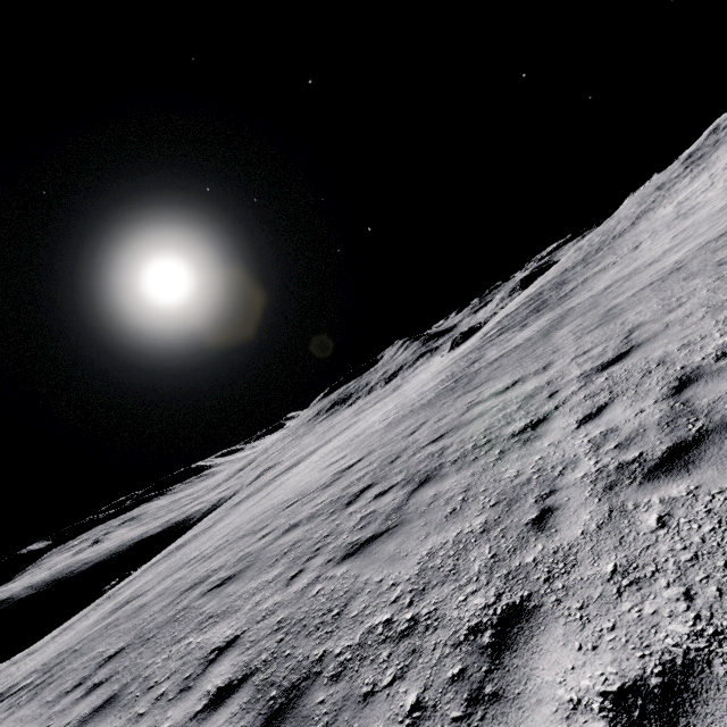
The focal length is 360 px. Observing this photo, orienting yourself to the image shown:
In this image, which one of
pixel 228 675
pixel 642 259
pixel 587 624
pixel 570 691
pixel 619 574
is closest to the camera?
pixel 570 691

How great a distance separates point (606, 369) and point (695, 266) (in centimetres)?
638

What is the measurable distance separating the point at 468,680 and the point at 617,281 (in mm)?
18617

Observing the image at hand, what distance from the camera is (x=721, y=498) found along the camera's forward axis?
2727 mm

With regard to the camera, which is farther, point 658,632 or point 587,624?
point 587,624

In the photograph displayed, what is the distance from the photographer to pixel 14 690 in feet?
30.8

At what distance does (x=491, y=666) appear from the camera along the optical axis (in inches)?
101

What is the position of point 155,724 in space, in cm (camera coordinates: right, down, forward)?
(-239, 413, 416)

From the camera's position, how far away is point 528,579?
3115 mm

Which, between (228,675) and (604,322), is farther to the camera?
(604,322)

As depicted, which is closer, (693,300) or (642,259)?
(693,300)

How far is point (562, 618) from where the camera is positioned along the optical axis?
2.59 meters

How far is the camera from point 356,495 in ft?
27.4

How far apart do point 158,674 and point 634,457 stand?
7.01 metres

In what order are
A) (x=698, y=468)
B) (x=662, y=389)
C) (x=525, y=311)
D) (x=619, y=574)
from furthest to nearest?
1. (x=525, y=311)
2. (x=662, y=389)
3. (x=698, y=468)
4. (x=619, y=574)

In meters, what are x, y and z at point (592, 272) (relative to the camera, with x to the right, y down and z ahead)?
(17.06, -6.82, 27.09)

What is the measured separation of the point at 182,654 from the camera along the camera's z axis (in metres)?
5.49

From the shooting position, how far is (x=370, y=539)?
567 centimetres

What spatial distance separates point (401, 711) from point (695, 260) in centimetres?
1372

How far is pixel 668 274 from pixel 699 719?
13.2m

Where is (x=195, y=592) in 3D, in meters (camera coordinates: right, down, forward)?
(-3.74, 5.11, 8.11)

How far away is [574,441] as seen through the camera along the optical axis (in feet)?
16.3

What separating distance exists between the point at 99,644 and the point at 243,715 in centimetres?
778
